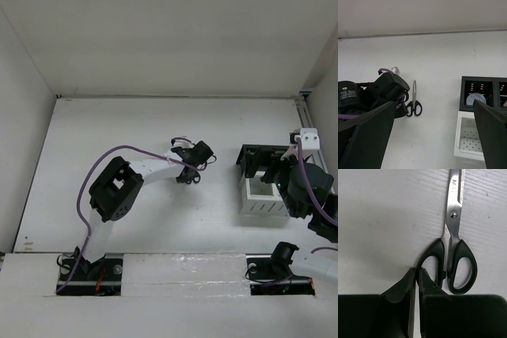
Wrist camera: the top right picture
distance, fingertips to the containers at pixel (496, 79): 29 cm.
